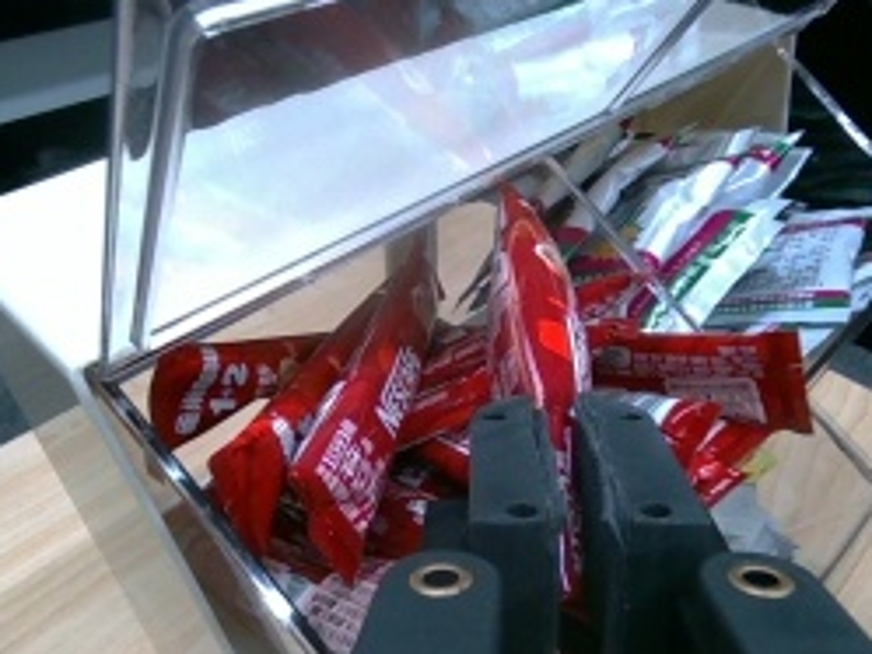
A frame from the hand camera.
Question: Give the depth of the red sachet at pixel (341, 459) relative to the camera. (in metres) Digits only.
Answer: 0.140

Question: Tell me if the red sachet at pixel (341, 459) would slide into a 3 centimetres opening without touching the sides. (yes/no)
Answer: yes

